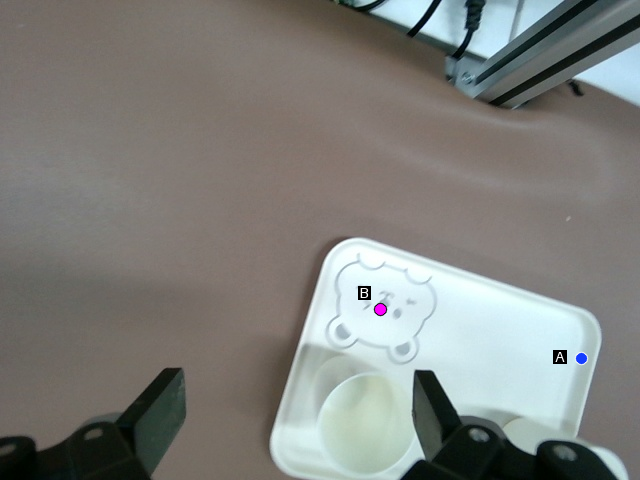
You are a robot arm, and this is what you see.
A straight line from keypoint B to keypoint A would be 0.23 m long.
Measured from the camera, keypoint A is 0.40 m away.
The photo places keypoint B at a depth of 0.37 m.
